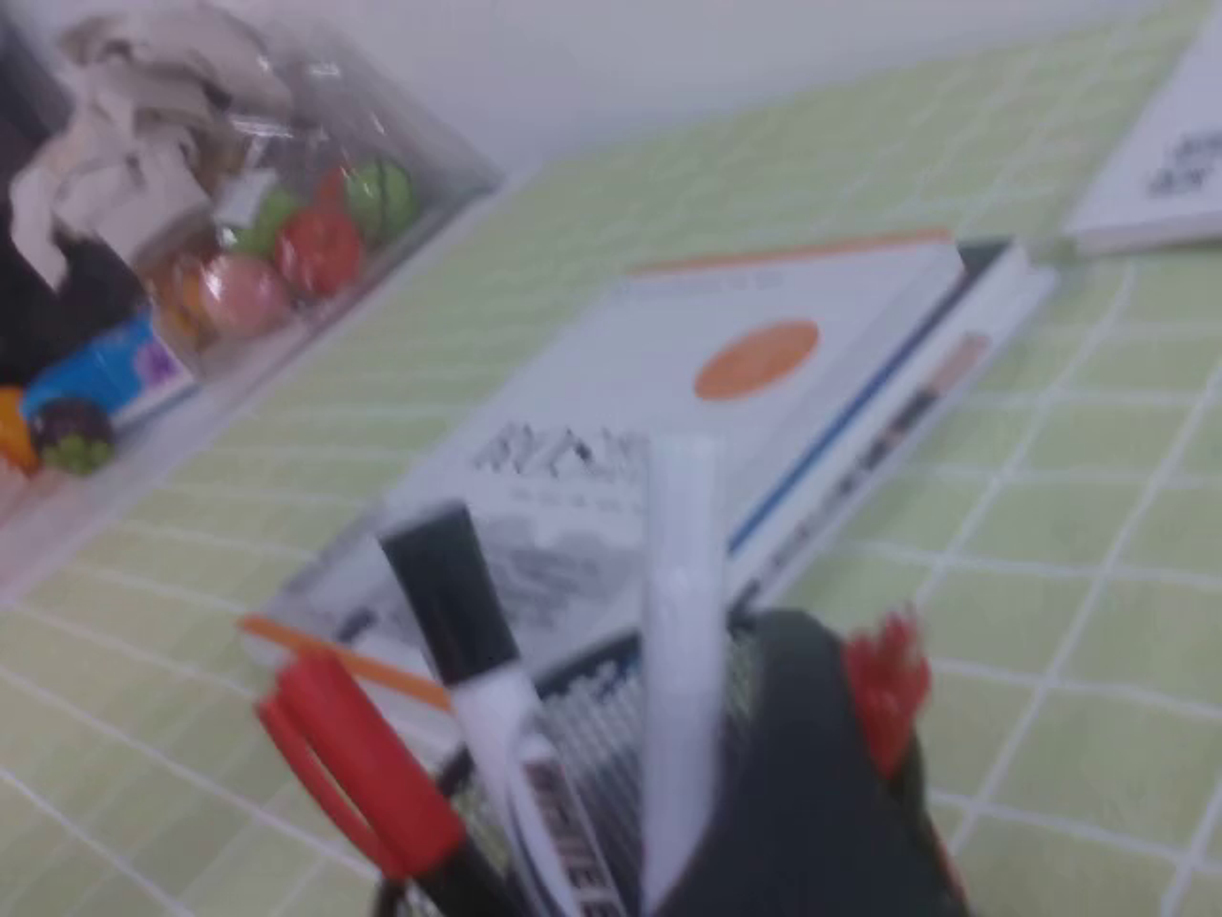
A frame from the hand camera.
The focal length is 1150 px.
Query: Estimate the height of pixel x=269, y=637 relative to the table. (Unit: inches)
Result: 1.4 inches.
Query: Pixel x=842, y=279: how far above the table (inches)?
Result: 1.4 inches.
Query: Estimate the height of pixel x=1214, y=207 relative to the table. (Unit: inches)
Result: 0.7 inches.
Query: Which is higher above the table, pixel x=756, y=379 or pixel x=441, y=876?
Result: Pixel x=441, y=876.
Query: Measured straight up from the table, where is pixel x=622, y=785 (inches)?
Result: 3.0 inches.
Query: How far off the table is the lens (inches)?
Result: 8.6 inches.
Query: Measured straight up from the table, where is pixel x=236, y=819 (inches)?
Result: 0.0 inches.
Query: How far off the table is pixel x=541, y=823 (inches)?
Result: 3.6 inches.
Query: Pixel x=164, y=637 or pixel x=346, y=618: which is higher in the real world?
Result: Pixel x=346, y=618.
